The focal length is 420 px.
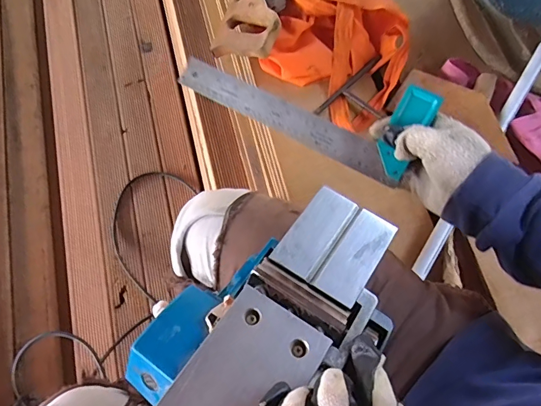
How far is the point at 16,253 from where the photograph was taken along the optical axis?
0.842 m

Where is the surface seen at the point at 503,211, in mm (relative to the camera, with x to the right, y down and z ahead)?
(212, 8, 384)

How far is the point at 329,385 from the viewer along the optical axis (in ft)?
0.808

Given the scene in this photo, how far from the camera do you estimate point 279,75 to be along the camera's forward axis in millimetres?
657

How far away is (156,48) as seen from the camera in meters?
1.031

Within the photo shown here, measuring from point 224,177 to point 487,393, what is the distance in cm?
55.8

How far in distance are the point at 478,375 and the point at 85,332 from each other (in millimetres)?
670

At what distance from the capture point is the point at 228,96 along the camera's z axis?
0.526m

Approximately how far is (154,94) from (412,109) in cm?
68.4

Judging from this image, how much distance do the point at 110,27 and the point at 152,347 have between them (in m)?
0.980

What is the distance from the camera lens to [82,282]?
0.812 meters

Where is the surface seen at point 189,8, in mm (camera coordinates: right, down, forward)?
(-179, -430, 931)

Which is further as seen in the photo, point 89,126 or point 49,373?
point 89,126

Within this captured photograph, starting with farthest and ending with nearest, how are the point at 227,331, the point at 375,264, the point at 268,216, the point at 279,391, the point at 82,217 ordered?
the point at 82,217
the point at 268,216
the point at 375,264
the point at 227,331
the point at 279,391

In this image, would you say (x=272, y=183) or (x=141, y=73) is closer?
(x=272, y=183)

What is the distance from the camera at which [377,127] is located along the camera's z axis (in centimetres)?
47.6

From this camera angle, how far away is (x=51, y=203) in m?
0.885

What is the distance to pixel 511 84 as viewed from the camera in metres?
0.656

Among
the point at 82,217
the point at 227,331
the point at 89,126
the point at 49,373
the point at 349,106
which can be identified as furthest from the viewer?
the point at 89,126

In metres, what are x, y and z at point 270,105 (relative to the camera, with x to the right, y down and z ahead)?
(0.000, -0.117, 0.508)

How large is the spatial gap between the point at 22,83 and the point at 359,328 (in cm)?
101.2

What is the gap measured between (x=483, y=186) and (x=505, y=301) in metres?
0.236
